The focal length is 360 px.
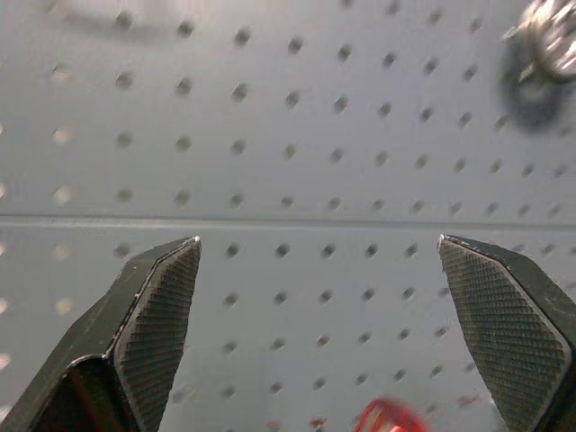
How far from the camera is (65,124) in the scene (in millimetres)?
143

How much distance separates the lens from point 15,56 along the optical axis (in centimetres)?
13.5

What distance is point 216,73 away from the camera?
155 millimetres

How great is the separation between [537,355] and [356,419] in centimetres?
15.8

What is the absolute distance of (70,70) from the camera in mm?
141

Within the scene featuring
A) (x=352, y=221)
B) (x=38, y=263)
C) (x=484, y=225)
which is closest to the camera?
(x=38, y=263)

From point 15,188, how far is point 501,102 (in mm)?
241

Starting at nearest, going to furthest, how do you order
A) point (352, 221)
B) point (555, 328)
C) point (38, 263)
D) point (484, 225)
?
point (555, 328) < point (38, 263) < point (352, 221) < point (484, 225)

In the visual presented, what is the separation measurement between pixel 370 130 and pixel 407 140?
22 mm

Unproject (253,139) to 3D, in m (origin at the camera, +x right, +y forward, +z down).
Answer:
(-0.015, 0.162, -0.036)

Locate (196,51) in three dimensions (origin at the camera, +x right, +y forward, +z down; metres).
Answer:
(-0.038, 0.151, -0.072)

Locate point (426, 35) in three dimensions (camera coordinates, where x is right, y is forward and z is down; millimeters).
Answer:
(71, 175, -92)

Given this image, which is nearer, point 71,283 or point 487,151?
point 71,283

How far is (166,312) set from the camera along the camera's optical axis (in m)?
0.077

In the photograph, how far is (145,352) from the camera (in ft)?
0.221

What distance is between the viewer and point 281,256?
0.173 meters

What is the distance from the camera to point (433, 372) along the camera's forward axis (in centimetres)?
20.4

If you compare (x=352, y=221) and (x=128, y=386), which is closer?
(x=128, y=386)

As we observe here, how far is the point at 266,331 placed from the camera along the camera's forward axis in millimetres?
175

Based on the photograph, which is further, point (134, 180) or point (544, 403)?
point (134, 180)

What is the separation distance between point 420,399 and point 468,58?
193mm

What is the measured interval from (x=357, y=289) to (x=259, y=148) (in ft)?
0.293

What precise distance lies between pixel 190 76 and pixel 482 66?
0.151 m
